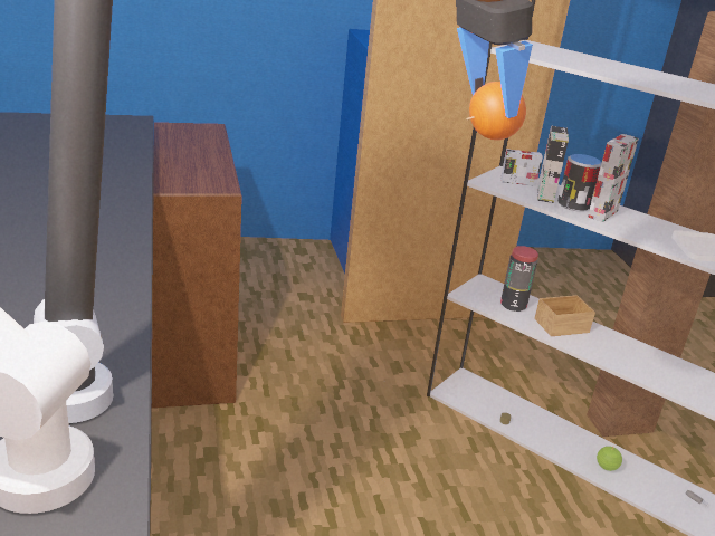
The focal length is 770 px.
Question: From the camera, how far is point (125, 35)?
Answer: around 8.0 feet

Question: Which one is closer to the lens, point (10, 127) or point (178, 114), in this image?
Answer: point (10, 127)

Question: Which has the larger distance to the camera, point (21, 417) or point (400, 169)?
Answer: point (400, 169)

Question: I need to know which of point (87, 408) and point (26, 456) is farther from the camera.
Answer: point (87, 408)

